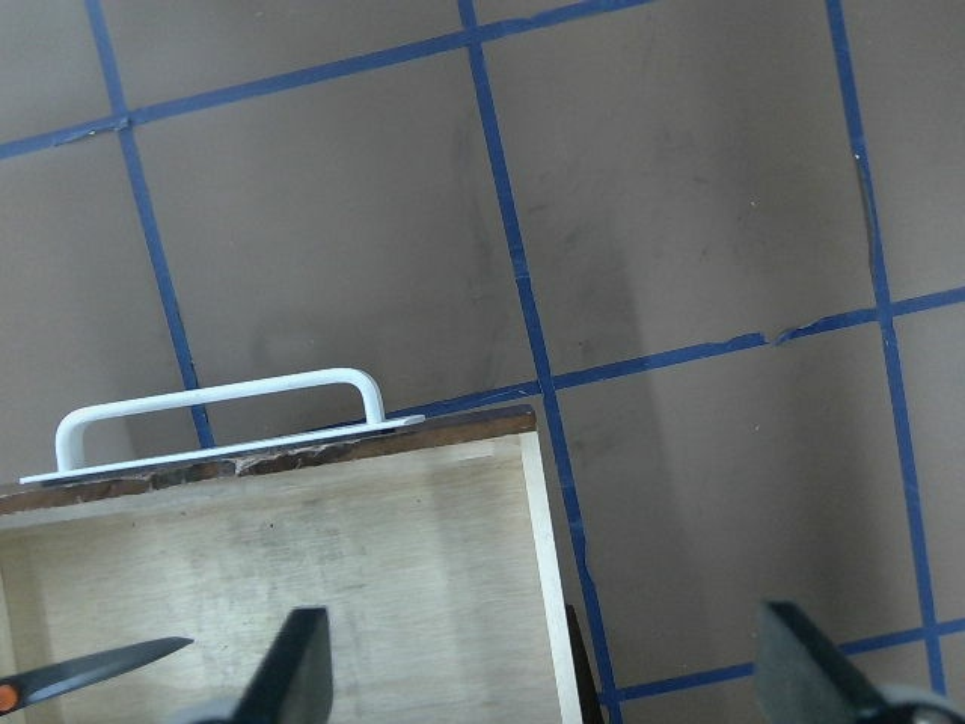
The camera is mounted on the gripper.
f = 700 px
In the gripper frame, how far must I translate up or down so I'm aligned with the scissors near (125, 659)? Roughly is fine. 8 centimetres down
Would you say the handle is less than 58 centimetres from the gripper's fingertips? yep
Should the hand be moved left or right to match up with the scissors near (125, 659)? left
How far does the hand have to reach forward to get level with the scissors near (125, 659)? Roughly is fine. 13 centimetres
